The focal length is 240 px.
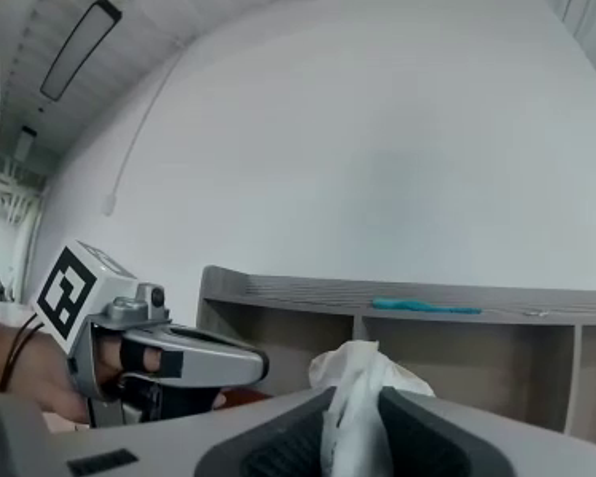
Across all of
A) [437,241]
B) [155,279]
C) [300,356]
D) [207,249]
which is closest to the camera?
[437,241]

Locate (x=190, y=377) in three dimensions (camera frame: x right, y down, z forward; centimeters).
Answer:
(-8.1, 9.4, 15.6)

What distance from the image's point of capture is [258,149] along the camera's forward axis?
0.715m

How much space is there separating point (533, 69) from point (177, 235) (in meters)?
1.168

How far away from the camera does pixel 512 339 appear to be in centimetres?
29.0

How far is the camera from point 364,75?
63.7 centimetres

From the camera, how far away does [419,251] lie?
421mm

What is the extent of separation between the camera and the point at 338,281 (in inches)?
18.60

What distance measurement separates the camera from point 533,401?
221 millimetres

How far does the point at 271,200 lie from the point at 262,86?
489 mm

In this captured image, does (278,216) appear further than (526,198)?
Yes

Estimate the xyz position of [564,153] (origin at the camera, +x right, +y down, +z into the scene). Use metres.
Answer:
(0.568, -0.222, 0.321)

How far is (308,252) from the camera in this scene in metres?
0.534

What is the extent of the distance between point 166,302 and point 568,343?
3.091 feet

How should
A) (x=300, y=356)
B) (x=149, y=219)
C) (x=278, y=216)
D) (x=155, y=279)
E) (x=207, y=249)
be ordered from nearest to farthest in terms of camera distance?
(x=300, y=356) < (x=278, y=216) < (x=207, y=249) < (x=155, y=279) < (x=149, y=219)

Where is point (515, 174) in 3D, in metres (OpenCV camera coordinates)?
(0.437, -0.153, 0.368)

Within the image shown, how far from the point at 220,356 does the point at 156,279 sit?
2.409 ft

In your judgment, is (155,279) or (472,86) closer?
(472,86)

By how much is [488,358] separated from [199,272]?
2.365 feet

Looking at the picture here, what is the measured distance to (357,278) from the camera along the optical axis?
464mm

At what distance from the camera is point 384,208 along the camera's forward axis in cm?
48.2

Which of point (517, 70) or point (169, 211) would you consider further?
point (169, 211)

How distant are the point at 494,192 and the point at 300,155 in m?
0.472
